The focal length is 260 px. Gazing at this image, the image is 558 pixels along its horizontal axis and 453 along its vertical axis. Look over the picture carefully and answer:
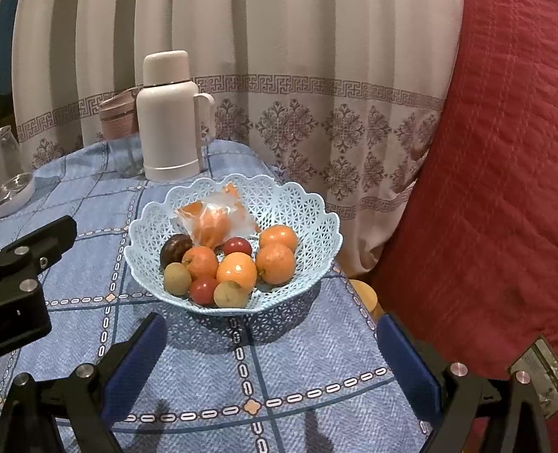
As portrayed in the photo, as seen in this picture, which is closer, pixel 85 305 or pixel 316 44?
pixel 85 305

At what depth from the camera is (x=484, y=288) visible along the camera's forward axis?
0.626 m

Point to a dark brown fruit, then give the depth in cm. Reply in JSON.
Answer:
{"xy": [175, 247], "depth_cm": 23.6}

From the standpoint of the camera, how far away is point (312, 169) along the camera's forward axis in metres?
0.831

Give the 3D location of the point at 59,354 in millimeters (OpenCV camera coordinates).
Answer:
(-207, 117, 158)

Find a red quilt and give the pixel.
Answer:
[519, 176]

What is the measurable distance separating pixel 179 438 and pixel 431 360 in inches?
6.56

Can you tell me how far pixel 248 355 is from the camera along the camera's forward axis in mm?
193

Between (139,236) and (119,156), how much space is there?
0.349m

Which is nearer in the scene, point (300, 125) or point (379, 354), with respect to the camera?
point (379, 354)

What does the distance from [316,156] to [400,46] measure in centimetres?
48.5

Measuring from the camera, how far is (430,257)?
0.870 m

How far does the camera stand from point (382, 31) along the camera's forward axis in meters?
0.588

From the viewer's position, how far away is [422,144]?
34.31 inches

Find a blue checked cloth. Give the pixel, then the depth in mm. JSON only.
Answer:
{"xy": [306, 372], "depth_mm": 183}

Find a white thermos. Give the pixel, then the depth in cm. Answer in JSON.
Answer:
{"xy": [168, 121], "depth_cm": 40.5}

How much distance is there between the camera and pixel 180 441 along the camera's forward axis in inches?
4.87

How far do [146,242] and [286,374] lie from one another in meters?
0.192

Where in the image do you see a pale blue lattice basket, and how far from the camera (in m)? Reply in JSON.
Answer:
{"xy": [306, 214], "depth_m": 0.311}

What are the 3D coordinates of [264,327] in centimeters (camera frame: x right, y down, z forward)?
(-1.3, 8.9, 21.9)

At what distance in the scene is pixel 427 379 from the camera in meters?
0.062

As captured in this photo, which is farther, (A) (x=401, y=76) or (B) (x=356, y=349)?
(A) (x=401, y=76)
